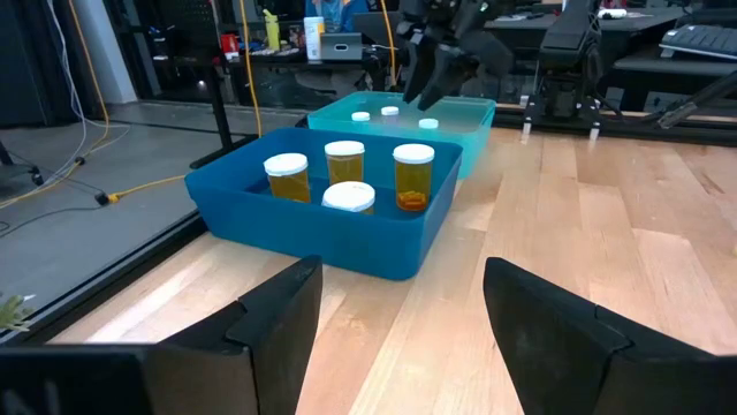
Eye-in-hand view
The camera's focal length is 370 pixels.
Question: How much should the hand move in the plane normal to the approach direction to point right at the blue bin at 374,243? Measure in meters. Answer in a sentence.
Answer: To line the gripper up with the blue bin at 374,243 in its own frame, it should move 0.008 metres left and 0.075 metres down.

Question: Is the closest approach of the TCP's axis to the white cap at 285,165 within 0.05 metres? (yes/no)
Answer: No

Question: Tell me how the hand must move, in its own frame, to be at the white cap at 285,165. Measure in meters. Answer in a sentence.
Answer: It's 0.102 metres left, 0.032 metres down and 0.286 metres forward.

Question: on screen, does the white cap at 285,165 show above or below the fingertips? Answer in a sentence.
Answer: The white cap at 285,165 appears above the fingertips in the image.

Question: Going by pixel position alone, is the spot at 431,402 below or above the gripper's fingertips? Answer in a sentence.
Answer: The spot at 431,402 appears below the gripper's fingertips in the picture.

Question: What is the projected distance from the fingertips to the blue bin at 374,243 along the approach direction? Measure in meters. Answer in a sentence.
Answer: That'd be 0.186 metres.

